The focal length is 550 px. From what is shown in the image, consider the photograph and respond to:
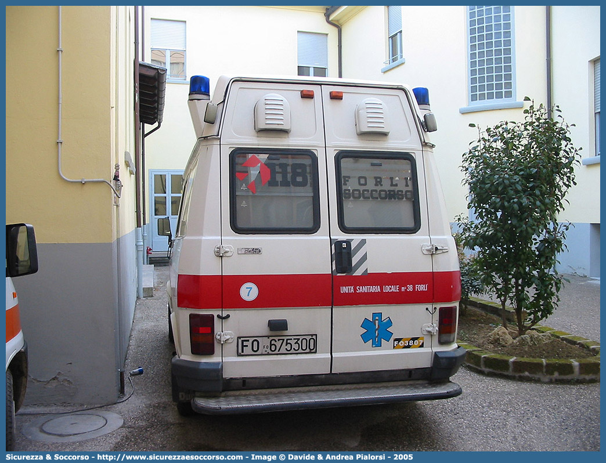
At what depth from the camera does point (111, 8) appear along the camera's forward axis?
194 inches

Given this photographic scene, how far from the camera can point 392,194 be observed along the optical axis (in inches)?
166

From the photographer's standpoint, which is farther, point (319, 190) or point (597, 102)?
point (597, 102)

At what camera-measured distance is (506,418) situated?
461cm

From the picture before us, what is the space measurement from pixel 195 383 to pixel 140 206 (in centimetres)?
860

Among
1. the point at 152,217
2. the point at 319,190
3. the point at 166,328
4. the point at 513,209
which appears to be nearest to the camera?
the point at 319,190

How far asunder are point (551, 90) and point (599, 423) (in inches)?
425

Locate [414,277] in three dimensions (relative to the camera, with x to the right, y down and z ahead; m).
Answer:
(0.83, 0.34, 4.07)

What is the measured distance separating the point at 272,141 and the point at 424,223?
1298 mm

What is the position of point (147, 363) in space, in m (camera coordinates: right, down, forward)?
(-1.75, 1.49, 6.21)

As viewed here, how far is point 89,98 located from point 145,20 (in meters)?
14.4

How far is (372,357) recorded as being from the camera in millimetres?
4031

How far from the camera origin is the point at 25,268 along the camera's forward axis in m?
3.45

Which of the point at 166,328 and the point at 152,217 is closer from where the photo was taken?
the point at 166,328

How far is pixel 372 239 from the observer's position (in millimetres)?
4035

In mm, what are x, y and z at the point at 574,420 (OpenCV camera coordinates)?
(2253, 1569, 4574)

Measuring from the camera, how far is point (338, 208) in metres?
4.05

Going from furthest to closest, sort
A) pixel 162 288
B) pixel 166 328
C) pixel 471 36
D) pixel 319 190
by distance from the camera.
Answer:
pixel 471 36 → pixel 162 288 → pixel 166 328 → pixel 319 190

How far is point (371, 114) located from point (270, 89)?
0.78 metres

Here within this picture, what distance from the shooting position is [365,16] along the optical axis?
18391mm

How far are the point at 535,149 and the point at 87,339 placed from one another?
4990mm

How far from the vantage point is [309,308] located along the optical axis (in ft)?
12.9

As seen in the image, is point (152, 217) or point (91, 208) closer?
point (91, 208)
